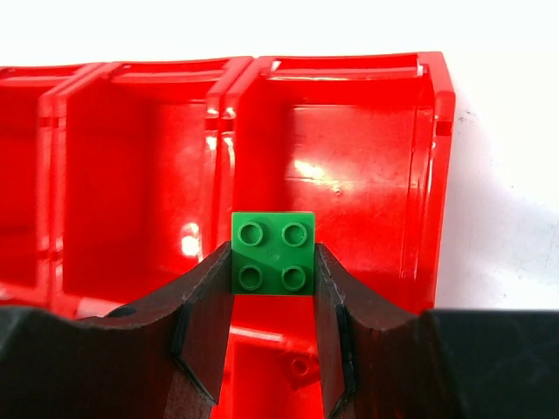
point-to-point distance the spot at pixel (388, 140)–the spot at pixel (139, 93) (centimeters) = 18.6
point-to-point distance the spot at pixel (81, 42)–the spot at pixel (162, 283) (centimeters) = 22.6
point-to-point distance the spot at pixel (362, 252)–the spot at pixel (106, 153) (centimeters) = 20.0
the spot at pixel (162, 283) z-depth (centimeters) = 27.0
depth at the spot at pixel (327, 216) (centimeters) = 25.2
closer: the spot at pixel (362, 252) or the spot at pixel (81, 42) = spot at pixel (362, 252)
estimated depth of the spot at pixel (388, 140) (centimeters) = 23.6
